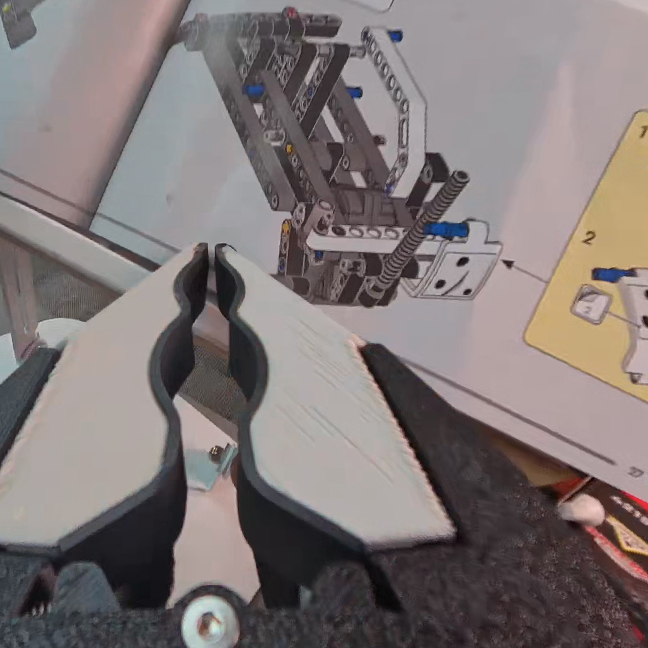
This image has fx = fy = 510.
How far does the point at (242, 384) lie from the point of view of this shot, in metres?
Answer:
I'd estimate 0.106m.
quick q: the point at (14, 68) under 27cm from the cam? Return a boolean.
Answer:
True
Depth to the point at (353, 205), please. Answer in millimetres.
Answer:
Somewhere near 163mm.
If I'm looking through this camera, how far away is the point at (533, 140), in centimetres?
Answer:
About 16.6cm.
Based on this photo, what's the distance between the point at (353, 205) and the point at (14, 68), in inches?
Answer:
About 4.7in, straight-line.
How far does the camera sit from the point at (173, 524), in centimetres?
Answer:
7.5cm or so.
